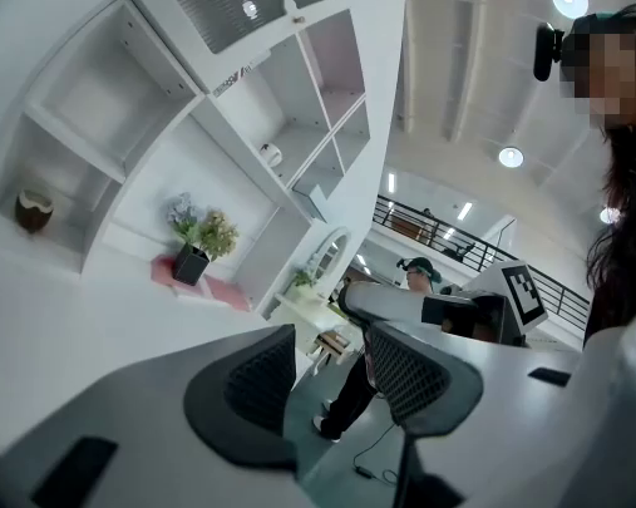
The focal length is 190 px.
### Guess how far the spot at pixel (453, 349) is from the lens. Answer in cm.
About 6.2 cm.

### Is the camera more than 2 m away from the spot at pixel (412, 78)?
yes

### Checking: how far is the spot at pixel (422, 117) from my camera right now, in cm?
I'd say 436.9 cm.

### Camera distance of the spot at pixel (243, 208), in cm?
About 85.2 cm from the camera.

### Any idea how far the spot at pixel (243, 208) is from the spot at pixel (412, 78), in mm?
Estimated: 5796 mm.

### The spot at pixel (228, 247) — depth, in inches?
Depth: 31.7 in.

